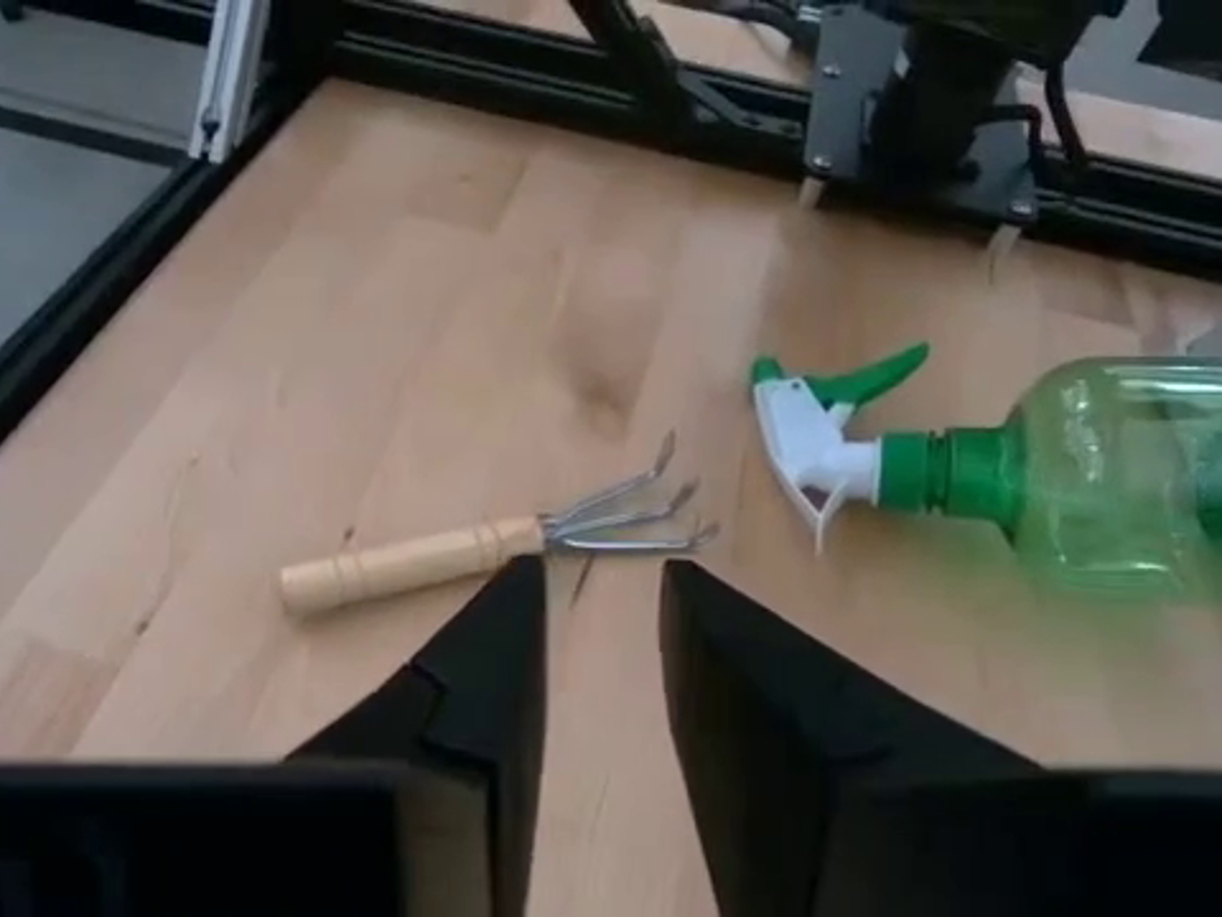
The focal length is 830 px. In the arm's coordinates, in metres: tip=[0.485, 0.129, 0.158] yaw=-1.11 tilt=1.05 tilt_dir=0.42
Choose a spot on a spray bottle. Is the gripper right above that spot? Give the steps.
Spray bottle: pixel (1123, 480)
Going straight down, the gripper lands at: (528, 888)
Error right in the picture ≈ 0.195 m
Error up in the picture ≈ 0.114 m
Picture right, in the arm's axes = (cos(yaw), sin(yaw)) = (cos(-1.11), sin(-1.11)) = (0.445, -0.896)
Picture up, in the arm's axes = (-sin(yaw), cos(yaw)) = (0.896, 0.445)
Move = error right · picture right + error up · picture up = 0.195 · (0.445, -0.896) + 0.114 · (0.896, 0.445) = (0.189, -0.124) m
Target = tip + move = (0.485, 0.129) + (0.189, -0.124) = (0.674, 0.005) m
Length of the move = √(0.189² + (-0.124)²) = 0.226 m
Lined up (within 0.02 m)? 0.226 ≥ 0.02, so no
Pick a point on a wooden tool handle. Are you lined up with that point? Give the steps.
Wooden tool handle: pixel (347, 576)
Going straight down, the gripper lands at: (528, 888)
Error right in the picture ≈ -0.063 m
Error up in the picture ≈ 0.091 m
Picture right, in the arm's axes = (cos(yaw), sin(yaw)) = (cos(-1.11), sin(-1.11)) = (0.445, -0.896)
Picture up, in the arm's axes = (-sin(yaw), cos(yaw)) = (0.896, 0.445)
Move = error right · picture right + error up · picture up = -0.063 · (0.445, -0.896) + 0.091 · (0.896, 0.445) = (0.054, 0.097) m
Target = tip + move = (0.485, 0.129) + (0.054, 0.097) = (0.539, 0.226) m
Length of the move = √(0.054² + 0.097²) = 0.111 m
Lined up (within 0.02 m)? 0.111 ≥ 0.02, so no
